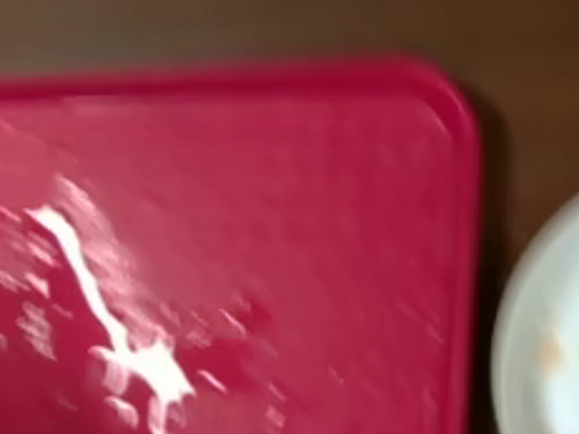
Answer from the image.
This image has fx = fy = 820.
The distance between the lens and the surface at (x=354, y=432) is 381 millimetres.
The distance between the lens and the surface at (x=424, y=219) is 394 millimetres.
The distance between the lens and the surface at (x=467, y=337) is 365 millimetres.
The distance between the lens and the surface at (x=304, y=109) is 428 millimetres.
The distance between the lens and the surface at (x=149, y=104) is 462 millimetres.
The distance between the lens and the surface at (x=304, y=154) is 422 millimetres.
